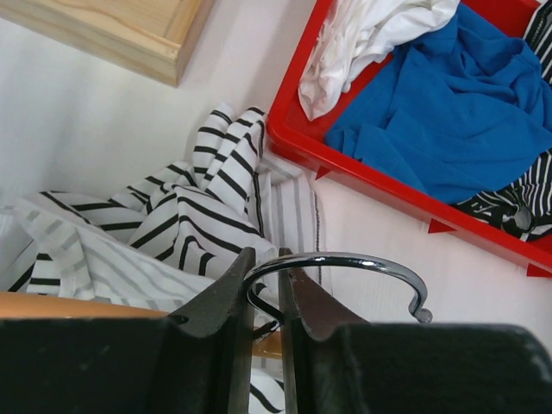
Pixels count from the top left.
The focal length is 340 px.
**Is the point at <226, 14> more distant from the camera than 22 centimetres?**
yes

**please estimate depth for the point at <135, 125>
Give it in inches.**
12.9 inches

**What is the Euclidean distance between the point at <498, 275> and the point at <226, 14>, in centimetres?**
44.2 centimetres

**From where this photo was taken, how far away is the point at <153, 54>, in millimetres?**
298 millimetres

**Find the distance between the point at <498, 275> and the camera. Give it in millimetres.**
406 millimetres

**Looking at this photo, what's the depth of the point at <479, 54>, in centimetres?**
40.2 centimetres

